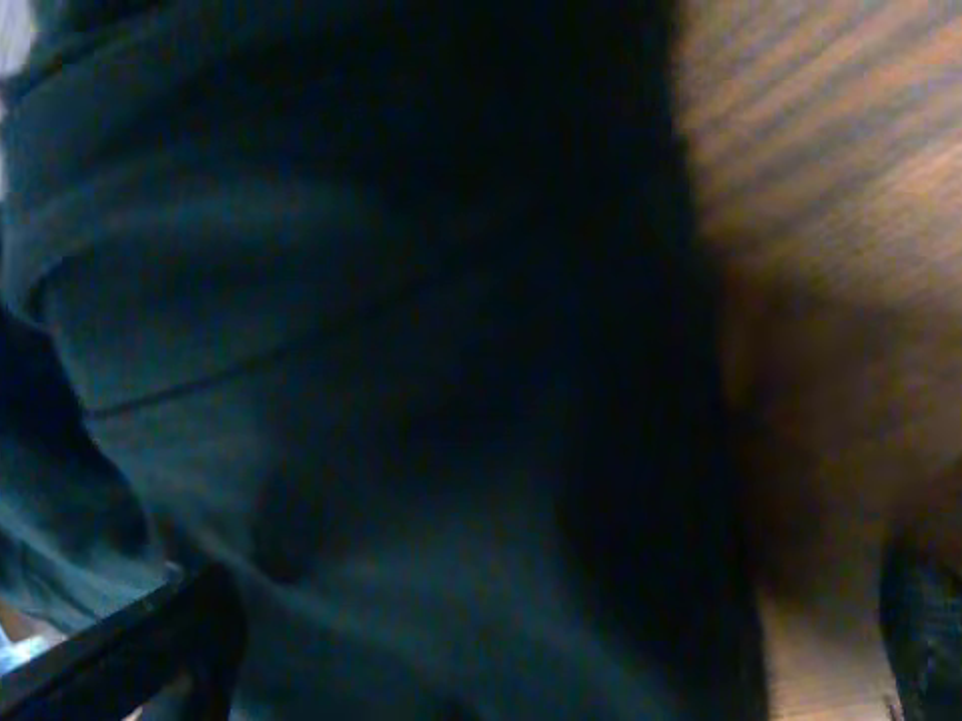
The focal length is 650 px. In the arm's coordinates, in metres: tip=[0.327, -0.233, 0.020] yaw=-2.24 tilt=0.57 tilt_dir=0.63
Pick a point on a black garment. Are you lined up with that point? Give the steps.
Black garment: at (353, 277)
Going straight down, the gripper lands at: (536, 596)
Offset right in the image ≈ -0.019 m
Offset up in the image ≈ 0.047 m
Image right, in the arm's axes = (cos(yaw), sin(yaw)) = (cos(-2.24), sin(-2.24)) = (-0.620, -0.784)
Image up, in the arm's axes = (-sin(yaw), cos(yaw)) = (0.784, -0.620)
Move = offset right × image right + offset up × image up = -0.019 × (-0.620, -0.784) + 0.047 × (0.784, -0.620) = (0.049, -0.014) m
Goal = tip + move = (0.327, -0.233) + (0.049, -0.014) = (0.376, -0.247) m
Length of the move = √(0.049² + (-0.014)²) = 0.051 m
Lined up (within 0.02 m)? 0.051 ≥ 0.02, so no
